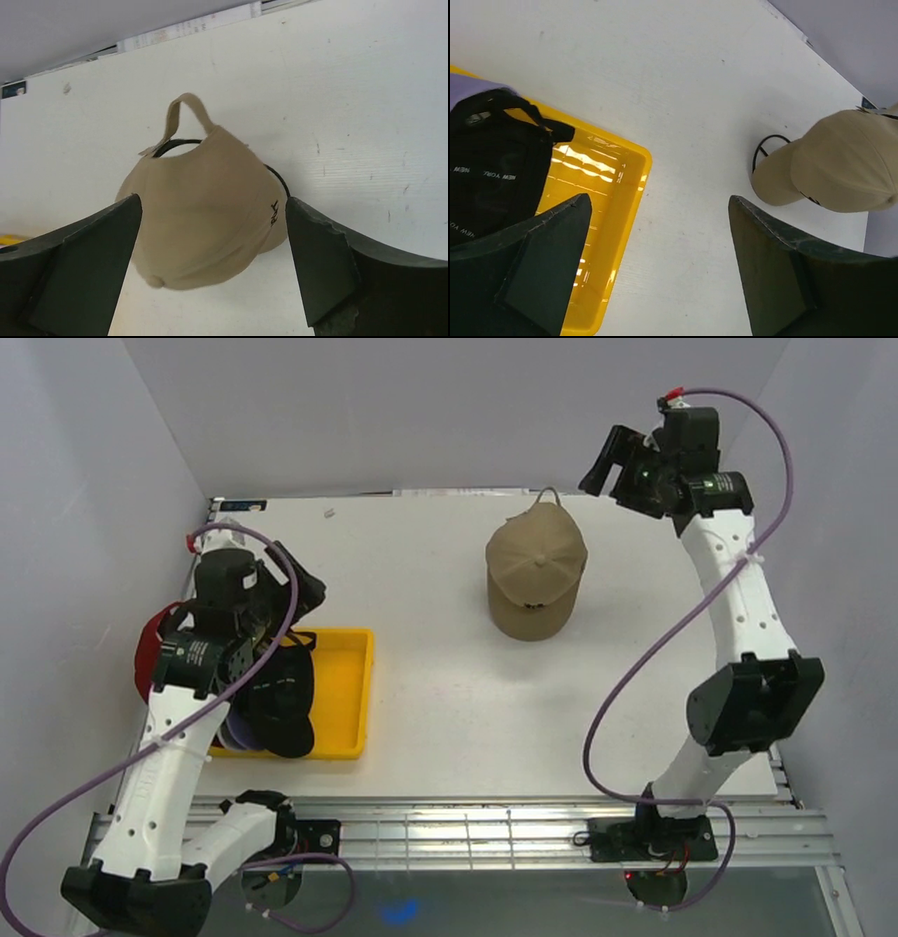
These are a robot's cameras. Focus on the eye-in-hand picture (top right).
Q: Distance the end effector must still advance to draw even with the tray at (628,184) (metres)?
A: 0.147
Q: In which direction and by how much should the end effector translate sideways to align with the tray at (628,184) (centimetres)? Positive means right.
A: -5.2
